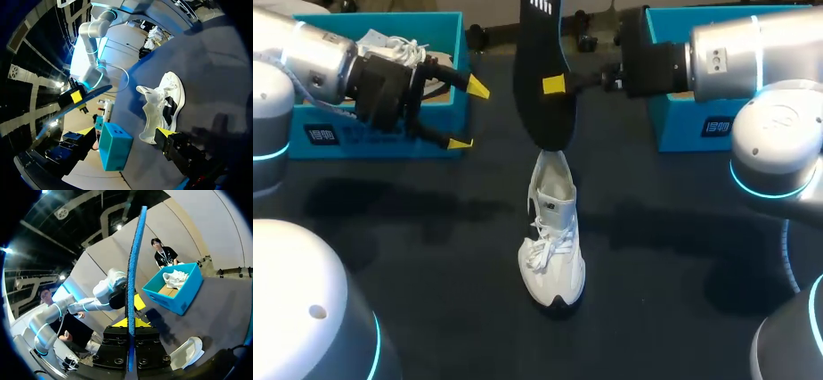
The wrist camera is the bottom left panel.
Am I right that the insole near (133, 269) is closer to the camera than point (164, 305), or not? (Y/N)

Y

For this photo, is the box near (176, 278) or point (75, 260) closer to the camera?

The box near (176, 278)

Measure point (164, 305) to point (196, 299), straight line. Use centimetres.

20.8 cm

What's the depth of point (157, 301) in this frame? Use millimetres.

576 mm

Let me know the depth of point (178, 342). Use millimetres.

269 mm

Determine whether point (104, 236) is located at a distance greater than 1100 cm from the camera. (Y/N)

N

